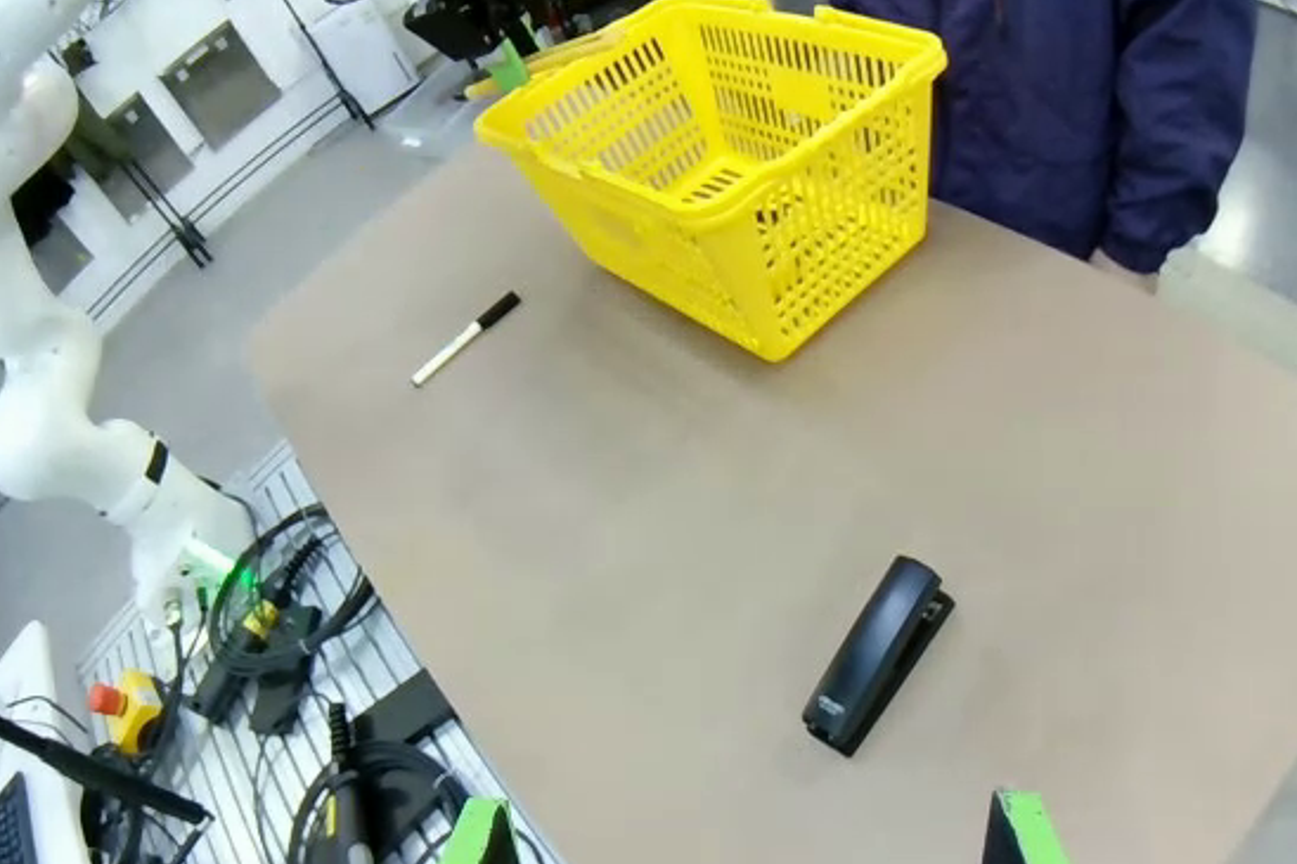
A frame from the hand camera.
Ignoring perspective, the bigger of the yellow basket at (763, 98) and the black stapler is the yellow basket.
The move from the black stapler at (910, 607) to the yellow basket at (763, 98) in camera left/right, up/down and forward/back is 7.5 cm to the left, 45.7 cm up and 25.1 cm forward.
